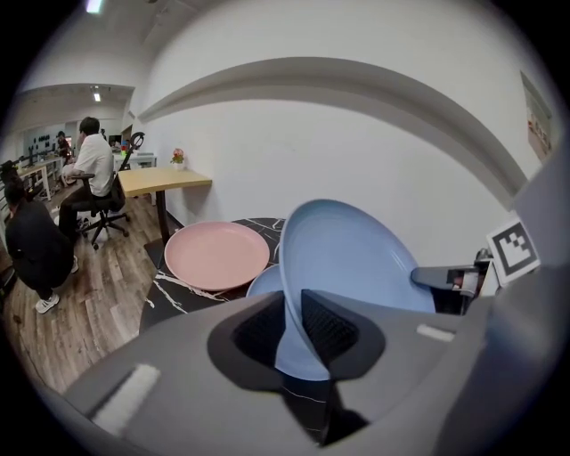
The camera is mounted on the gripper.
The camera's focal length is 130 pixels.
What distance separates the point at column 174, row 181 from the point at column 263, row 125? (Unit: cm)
About 65.5 cm, straight-line.
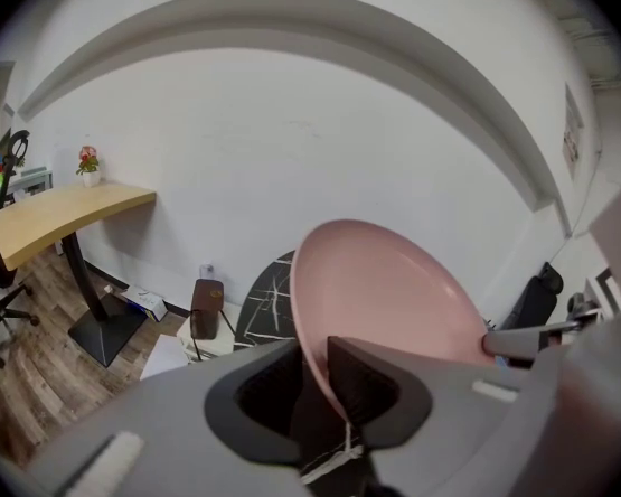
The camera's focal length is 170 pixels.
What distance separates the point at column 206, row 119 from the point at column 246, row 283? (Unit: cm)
About 67.3 cm, straight-line.
